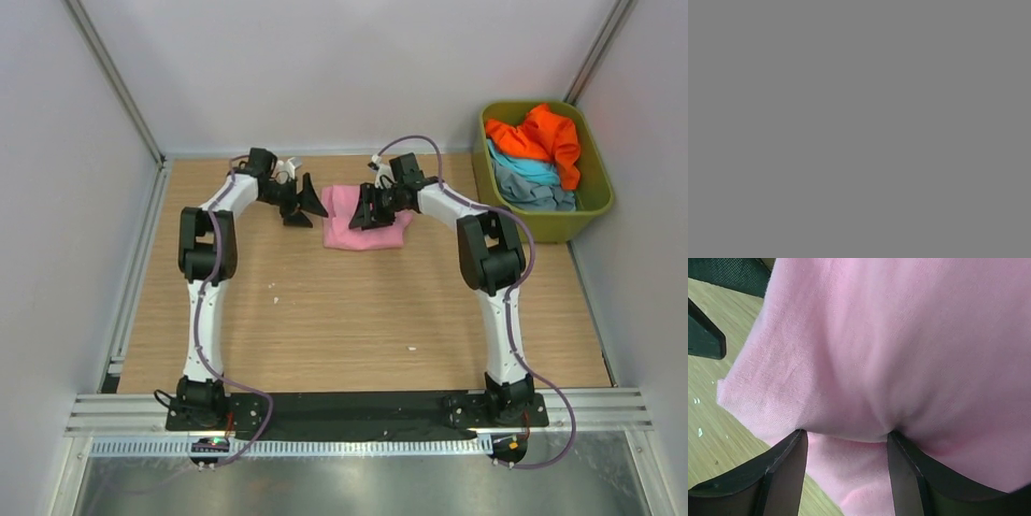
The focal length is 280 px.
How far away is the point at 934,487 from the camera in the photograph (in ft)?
0.242

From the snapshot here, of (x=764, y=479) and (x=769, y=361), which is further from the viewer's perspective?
(x=769, y=361)

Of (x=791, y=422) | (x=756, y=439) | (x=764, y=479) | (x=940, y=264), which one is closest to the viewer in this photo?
(x=764, y=479)

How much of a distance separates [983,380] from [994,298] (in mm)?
30

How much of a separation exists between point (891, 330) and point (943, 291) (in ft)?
0.084

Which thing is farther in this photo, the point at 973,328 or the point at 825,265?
the point at 825,265

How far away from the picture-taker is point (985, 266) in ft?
0.341

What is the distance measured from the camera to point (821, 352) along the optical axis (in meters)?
0.140

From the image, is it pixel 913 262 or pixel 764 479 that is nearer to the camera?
pixel 764 479

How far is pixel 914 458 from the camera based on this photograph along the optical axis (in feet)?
0.336

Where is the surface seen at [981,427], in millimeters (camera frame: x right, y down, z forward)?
(50, 16, 116)

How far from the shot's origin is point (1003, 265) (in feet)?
0.340

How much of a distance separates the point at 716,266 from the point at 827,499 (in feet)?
0.610

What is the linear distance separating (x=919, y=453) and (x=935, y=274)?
0.068 metres

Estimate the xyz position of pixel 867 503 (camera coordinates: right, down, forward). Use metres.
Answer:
(0.004, 0.061, 0.145)

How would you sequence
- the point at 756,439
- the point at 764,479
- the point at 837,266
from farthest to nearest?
the point at 756,439
the point at 837,266
the point at 764,479

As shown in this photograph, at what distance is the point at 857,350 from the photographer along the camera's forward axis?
0.438ft

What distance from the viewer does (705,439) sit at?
1.107ft

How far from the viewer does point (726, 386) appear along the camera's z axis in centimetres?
15.2

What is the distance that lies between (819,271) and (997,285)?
0.076 m

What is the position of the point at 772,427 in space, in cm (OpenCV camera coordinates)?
(-4.9, 2.3, 15.8)

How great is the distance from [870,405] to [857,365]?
0.065ft

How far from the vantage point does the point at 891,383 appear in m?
0.129
